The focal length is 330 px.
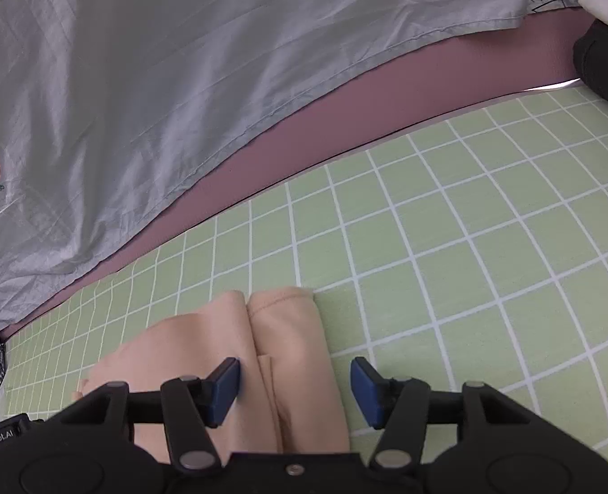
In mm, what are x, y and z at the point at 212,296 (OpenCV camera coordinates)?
(-72, 38, 253)

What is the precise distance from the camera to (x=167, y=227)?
1.077 feet

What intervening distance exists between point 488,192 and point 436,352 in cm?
11.5

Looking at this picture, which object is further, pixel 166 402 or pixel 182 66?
pixel 182 66

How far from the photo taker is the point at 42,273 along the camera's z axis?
1.235ft

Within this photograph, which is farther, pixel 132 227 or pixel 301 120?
pixel 132 227

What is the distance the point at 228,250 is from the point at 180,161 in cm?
10.1

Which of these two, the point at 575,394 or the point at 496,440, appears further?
the point at 575,394

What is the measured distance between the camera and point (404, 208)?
0.727 ft

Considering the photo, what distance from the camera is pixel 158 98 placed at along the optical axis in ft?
0.84

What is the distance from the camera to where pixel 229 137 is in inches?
11.21

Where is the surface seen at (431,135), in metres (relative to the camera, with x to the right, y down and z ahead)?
(0.105, -0.095, 0.254)

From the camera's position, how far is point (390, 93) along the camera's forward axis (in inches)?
10.25

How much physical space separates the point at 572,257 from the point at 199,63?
301 millimetres

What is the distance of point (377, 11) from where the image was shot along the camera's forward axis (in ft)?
0.72

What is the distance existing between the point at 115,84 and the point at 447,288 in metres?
0.30

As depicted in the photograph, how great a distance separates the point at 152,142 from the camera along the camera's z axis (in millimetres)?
283

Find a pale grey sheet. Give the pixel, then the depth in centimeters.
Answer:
(112,105), 24.6 centimeters
